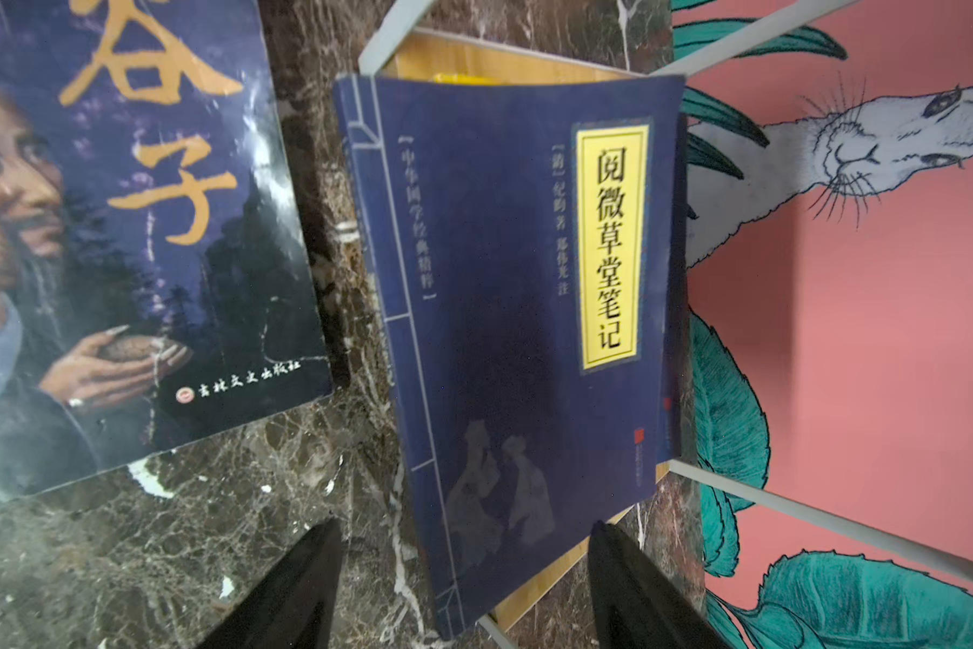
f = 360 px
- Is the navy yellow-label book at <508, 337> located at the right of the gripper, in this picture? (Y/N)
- Y
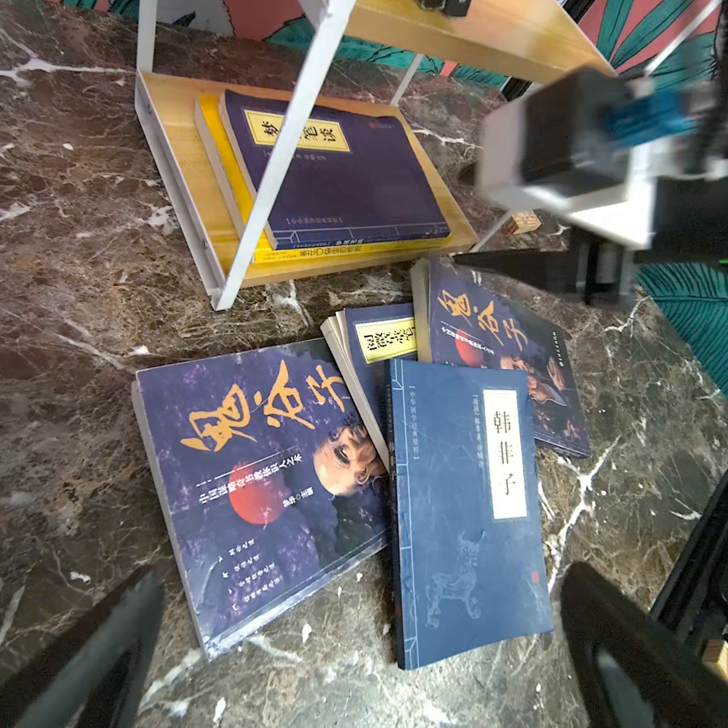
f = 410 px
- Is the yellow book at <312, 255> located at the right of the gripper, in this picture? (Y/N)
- N
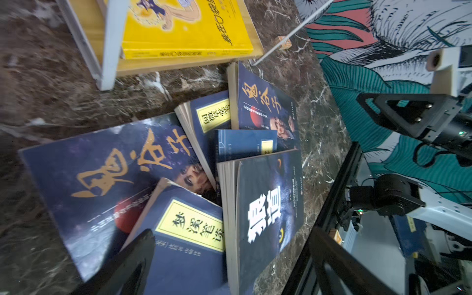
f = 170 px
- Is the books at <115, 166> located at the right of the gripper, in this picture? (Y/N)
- N
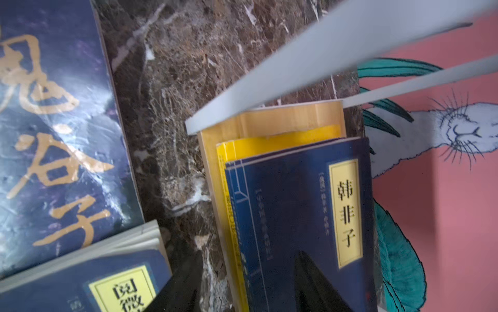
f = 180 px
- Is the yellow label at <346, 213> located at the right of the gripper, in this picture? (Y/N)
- Y
